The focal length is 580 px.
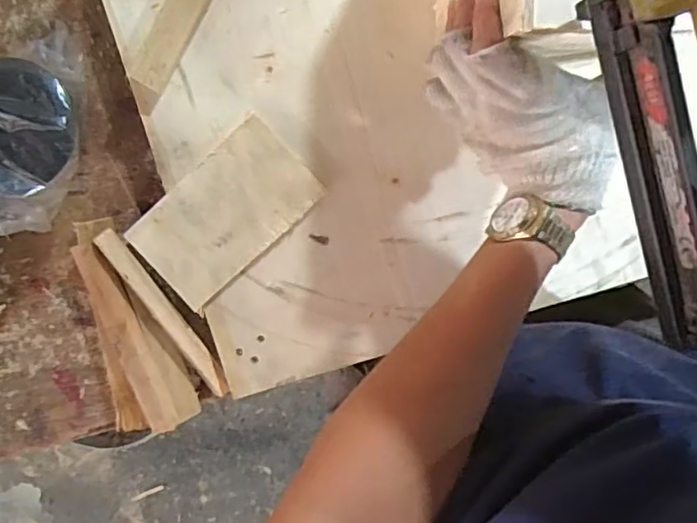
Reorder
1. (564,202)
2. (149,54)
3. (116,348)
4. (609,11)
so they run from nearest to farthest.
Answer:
(609,11), (564,202), (149,54), (116,348)

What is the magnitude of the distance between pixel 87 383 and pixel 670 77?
0.510 metres

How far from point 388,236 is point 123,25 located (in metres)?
0.284

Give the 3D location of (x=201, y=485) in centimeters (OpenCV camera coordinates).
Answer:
(-34.5, 52.4, 134.6)

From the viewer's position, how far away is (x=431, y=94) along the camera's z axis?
0.430 meters

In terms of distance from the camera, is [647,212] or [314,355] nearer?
[647,212]

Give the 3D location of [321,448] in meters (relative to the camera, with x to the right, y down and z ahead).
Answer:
(-0.017, 0.111, 0.352)

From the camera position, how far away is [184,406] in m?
0.526

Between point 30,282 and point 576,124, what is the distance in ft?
1.524

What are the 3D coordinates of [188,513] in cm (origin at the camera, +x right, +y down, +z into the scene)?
(-37.9, 59.4, 135.5)

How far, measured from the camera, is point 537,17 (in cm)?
33.5

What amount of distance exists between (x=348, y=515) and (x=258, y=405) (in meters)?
1.052

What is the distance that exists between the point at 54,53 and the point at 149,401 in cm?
31.2

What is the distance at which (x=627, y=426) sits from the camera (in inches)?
13.70

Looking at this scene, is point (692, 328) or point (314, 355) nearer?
point (692, 328)

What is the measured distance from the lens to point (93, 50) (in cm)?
48.6

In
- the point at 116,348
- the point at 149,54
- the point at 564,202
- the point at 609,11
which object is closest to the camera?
the point at 609,11

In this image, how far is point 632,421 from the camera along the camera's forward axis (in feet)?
1.157

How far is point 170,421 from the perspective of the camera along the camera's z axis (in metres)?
0.517

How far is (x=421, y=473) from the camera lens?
0.349 meters

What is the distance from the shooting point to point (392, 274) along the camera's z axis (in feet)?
1.706

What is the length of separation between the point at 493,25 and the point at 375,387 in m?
0.228
